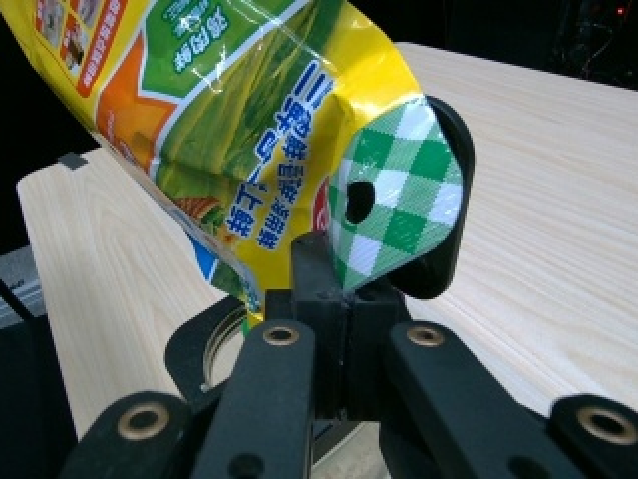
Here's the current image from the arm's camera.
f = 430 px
[request] Estimate the distance between the camera and the spot at pixel column 577, row 318.
[reply] roughly 26.2 centimeters
[request] Say how far the spot at pixel column 599, row 24 is from the spot at pixel column 407, row 34.
[reply] roughly 74.3 centimeters
[request] Estimate depth: the spot at pixel column 505, row 220.
[reply] roughly 33.7 centimeters
[request] Say the depth of the spot at pixel column 319, row 178.
[reply] roughly 10.1 centimeters
[request] Of the two, the spot at pixel column 599, row 24 and the spot at pixel column 381, row 244, which one is farther back?
[reply] the spot at pixel column 599, row 24
[request] distance from camera to the spot at pixel column 407, row 34?
[reply] roughly 146.7 centimeters
[request] please estimate depth for the spot at pixel column 254, row 232
[reply] roughly 12.1 centimeters
